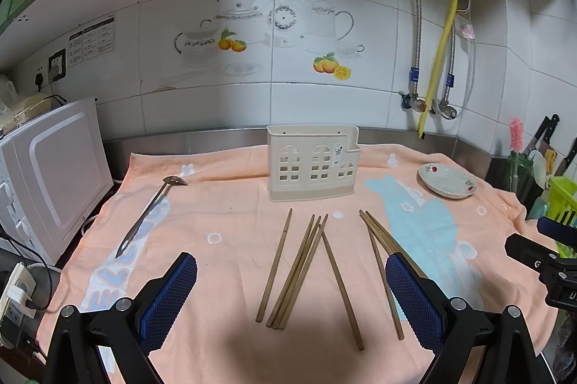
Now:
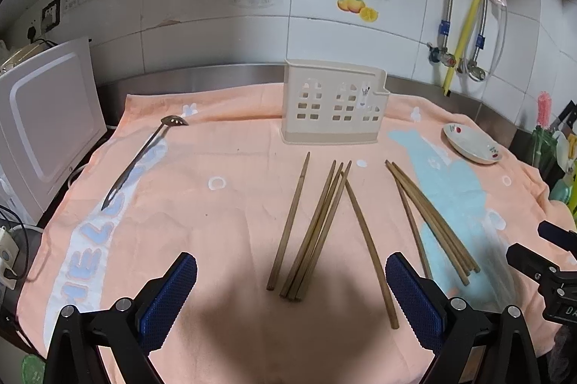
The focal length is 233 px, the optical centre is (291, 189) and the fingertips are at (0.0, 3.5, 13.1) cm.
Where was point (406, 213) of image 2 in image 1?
[375, 256]
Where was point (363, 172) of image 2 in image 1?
[338, 223]
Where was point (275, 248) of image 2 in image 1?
[262, 290]
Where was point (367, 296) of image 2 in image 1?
[338, 326]
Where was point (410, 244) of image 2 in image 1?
[377, 282]
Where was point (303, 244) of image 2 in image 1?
[285, 284]
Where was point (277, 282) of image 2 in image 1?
[263, 316]
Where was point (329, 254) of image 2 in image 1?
[306, 292]
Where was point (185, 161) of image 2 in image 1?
[186, 219]
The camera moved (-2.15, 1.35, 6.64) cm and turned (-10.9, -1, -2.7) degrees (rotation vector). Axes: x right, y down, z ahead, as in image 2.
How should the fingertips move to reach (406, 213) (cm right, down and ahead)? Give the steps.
In image 1: (375, 256)
Lens distortion: too large to triangulate
Depth: about 29.5 cm
Right of the camera: about 16.0 cm
Down from the camera: about 3.4 cm
Offset = (right, down, depth) - fingertips = (16.0, 3.4, 29.5) - (0.0, 3.5, 13.1) = (16.0, -0.1, 16.4) cm
Would the fingertips close on that exact spot? no
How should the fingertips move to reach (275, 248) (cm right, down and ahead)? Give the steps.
In image 1: (262, 290)
Lens distortion: too large to triangulate
Depth: about 24.2 cm
Right of the camera: about -1.7 cm
Down from the camera: about 6.3 cm
Offset = (right, down, depth) - fingertips = (-1.7, 6.3, 24.2) - (0.0, 3.5, 13.1) = (-1.7, 2.8, 11.1) cm
Would the fingertips close on that exact spot? no
